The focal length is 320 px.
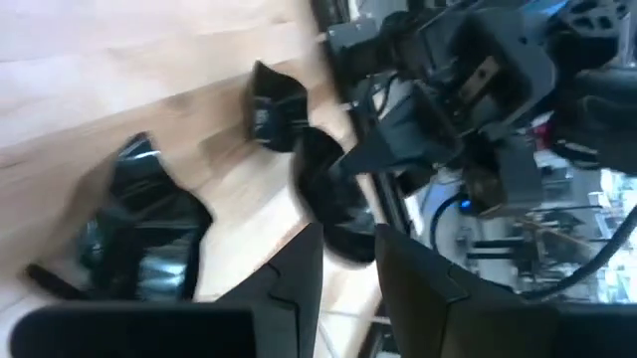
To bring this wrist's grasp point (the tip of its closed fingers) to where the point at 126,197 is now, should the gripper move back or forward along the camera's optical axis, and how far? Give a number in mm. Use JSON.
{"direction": "forward", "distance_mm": 59}

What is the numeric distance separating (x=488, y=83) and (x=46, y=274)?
10.55 inches

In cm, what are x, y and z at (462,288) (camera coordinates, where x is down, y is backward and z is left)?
(2.1, -6.3, -2.8)

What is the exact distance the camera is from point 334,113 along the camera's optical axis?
0.489 m

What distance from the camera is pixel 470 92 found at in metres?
0.215

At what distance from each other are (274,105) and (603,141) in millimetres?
266

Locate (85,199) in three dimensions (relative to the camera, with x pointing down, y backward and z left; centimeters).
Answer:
(1.2, -20.9, 15.3)

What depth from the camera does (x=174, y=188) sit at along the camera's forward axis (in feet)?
0.681

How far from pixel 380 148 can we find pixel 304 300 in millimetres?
183

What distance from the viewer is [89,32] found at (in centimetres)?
22.2

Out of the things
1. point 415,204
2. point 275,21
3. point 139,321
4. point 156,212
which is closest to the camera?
point 139,321

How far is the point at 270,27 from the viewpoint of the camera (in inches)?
15.20

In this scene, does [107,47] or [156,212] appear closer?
[156,212]

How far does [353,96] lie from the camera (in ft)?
1.647

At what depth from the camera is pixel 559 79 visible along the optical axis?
230 mm

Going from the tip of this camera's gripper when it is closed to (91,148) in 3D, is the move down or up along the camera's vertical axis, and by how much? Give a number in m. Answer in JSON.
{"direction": "up", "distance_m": 0.040}

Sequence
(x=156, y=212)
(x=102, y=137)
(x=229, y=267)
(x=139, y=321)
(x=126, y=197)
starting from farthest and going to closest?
1. (x=229, y=267)
2. (x=102, y=137)
3. (x=156, y=212)
4. (x=126, y=197)
5. (x=139, y=321)

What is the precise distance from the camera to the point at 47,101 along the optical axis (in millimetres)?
198

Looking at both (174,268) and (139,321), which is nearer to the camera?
(139,321)

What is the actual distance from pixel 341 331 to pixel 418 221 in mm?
349

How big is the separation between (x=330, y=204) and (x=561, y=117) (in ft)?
0.604

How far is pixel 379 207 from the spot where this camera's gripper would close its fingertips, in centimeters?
48.3

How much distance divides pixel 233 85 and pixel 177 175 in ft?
0.380

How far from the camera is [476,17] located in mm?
185

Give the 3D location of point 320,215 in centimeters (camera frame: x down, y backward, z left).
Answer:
(2.2, -20.1, -0.1)

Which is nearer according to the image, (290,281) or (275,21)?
(290,281)

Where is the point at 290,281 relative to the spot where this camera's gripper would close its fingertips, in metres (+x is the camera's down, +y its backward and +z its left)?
(0.002, 0.044, 0.016)
